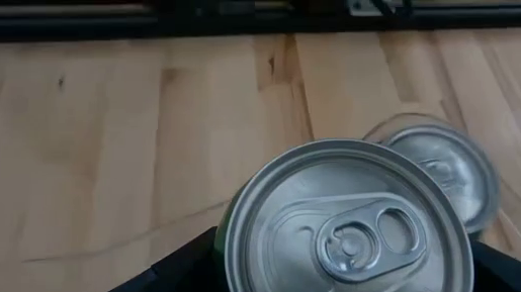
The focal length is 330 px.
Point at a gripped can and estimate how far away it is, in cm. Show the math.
Location: (343, 256)
Endpoints: (215, 251), (469, 251)
Span in the image = 469 - 215 = 254 px
Real span ≈ 6.1 cm
Distance from the camera = focal length * real span / span in the image = 330 * 6.1 / 254 = 7.9 cm
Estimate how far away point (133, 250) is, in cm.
24.5
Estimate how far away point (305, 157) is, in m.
0.087
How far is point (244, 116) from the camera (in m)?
0.309
